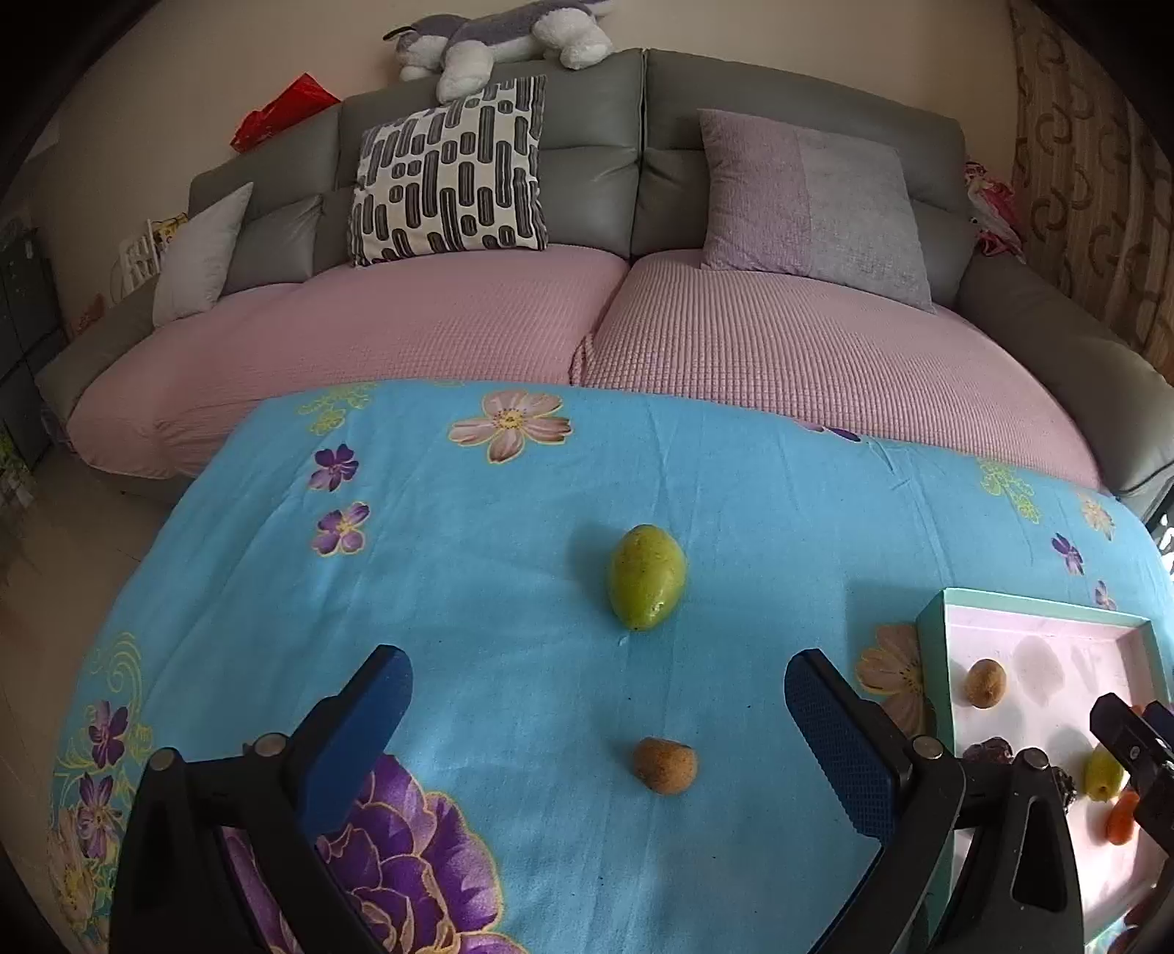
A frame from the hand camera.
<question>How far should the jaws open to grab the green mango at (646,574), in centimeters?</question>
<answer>3.6 cm, roughly.</answer>
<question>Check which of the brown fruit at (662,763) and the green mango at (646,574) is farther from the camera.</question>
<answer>The green mango lies farther out.</answer>
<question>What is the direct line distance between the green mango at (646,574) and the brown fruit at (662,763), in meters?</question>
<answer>Just about 0.083 m.</answer>
